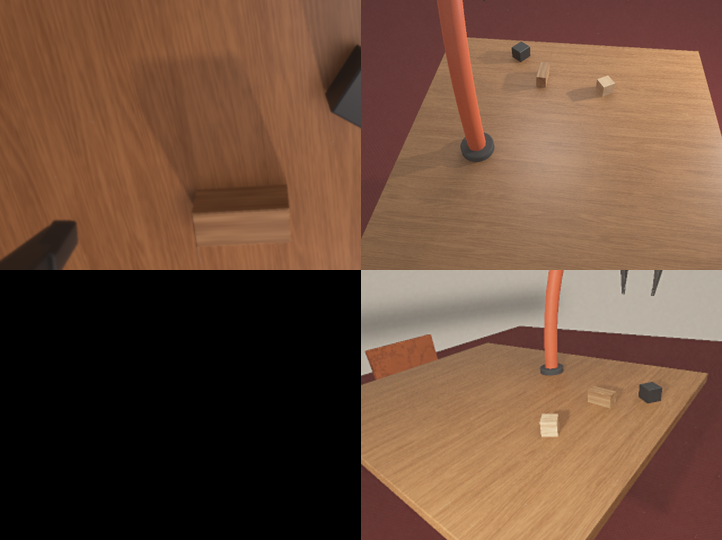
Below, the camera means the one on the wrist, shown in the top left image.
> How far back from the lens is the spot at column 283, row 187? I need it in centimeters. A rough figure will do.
Depth: 43 cm.
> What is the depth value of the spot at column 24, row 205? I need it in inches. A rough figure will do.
It's about 19 in away.
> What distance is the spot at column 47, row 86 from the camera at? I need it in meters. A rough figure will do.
That's 0.43 m.
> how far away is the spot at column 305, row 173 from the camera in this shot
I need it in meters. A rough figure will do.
Roughly 0.43 m.
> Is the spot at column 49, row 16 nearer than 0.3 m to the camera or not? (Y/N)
N
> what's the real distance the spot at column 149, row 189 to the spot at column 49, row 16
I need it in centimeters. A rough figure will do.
Looks like 15 cm.
